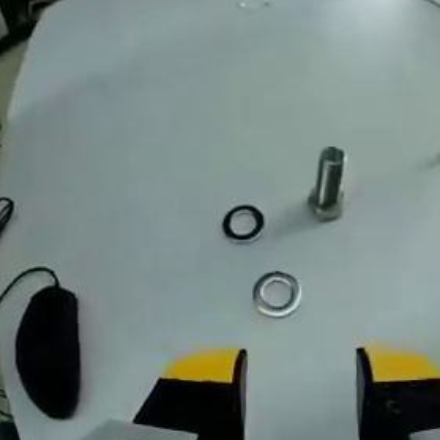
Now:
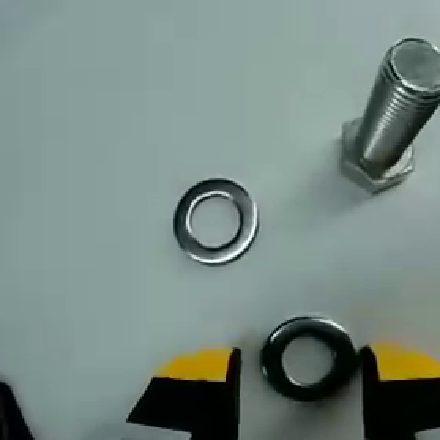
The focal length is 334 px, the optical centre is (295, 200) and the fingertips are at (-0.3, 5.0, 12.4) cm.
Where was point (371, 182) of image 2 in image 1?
[321, 213]
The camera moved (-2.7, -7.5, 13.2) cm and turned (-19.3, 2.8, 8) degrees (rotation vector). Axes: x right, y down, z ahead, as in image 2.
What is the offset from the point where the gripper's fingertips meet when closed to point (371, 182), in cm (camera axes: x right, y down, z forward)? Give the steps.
Same point in image 1: (321, 213)
Lens distortion: small
With the camera's turn undone = (321, 213) rotated by (19.3, -2.8, -8) degrees = (299, 95)
Disparity in y = 95 − 182 = -87 px
Pixels from centre = 95 − 200 = -105 px
Depth = (focal length × move down − pixels from centre × move ahead) / disparity = (334 × (-7.5) − (-105) × 13.2) / (-87) = (-2505 − (-1386)) / (-87) = -1119 / (-87) = 12.9 cm
Right of the camera = (x − centre x) × depth / focal length = (371 − 295) × 12.9 / 334 = 2.9 cm
Down from the camera = (y − centre y) × depth / focal length = (182 − 200) × 12.9 / 334 = -0.7 cm
Offset = (right, down, depth) − fingertips = (2.9, -0.7, 12.9) − (-0.3, 5.0, 12.4) = (3.2, -5.7, 0.5) cm
Between the fingers? no
